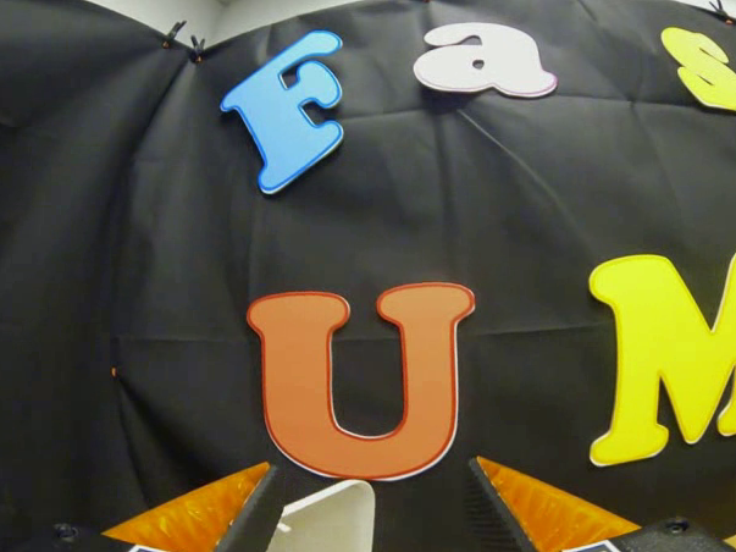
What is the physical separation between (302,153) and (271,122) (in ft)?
0.366

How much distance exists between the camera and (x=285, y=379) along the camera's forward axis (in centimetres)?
48.9

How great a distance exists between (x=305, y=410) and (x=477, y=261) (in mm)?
312

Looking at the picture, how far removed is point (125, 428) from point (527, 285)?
684mm

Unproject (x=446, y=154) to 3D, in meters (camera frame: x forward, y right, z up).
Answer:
(0.547, 0.114, 0.207)

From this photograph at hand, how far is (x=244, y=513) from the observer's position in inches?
3.75

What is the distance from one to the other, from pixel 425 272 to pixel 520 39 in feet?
1.746

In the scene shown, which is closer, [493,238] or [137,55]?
[493,238]

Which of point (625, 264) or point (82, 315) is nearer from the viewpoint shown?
point (625, 264)

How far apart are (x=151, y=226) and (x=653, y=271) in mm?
774

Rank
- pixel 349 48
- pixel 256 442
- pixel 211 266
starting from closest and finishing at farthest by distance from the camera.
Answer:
pixel 256 442, pixel 211 266, pixel 349 48

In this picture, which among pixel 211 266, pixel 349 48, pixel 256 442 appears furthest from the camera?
pixel 349 48

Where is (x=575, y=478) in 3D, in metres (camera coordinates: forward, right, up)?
(0.375, 0.259, -0.282)

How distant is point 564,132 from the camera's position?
0.496 m

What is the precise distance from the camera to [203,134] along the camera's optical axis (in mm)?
665

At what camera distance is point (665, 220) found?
417mm

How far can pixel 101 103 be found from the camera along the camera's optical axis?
583mm

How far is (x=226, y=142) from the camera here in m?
0.650

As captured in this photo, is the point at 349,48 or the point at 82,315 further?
the point at 349,48

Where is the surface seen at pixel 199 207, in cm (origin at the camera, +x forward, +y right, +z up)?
(60.6, -28.3, 13.5)

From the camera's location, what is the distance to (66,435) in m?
0.443

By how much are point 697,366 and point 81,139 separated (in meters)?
1.081

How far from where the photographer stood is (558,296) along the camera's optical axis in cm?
44.4
